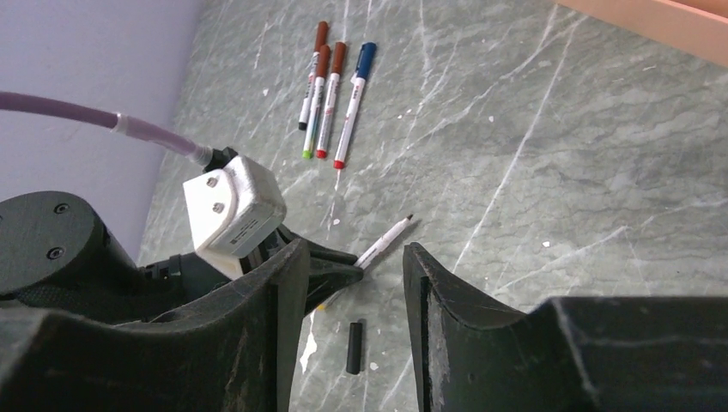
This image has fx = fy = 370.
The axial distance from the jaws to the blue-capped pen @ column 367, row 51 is 29.9 cm.
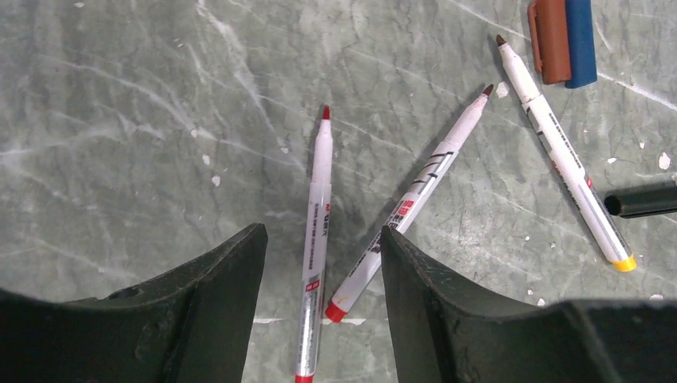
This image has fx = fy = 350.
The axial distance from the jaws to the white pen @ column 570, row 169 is 3.3 cm.
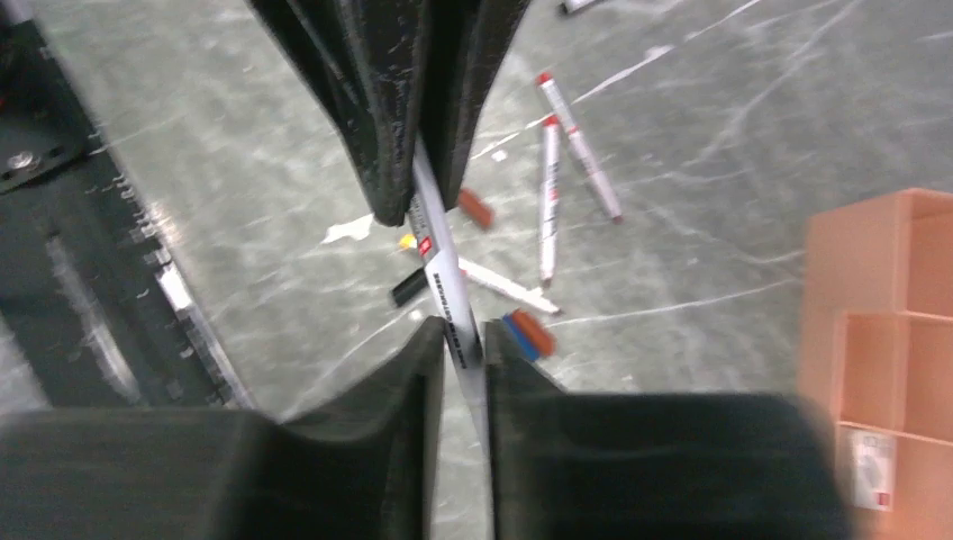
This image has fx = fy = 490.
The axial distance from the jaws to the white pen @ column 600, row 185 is 22.0 cm.
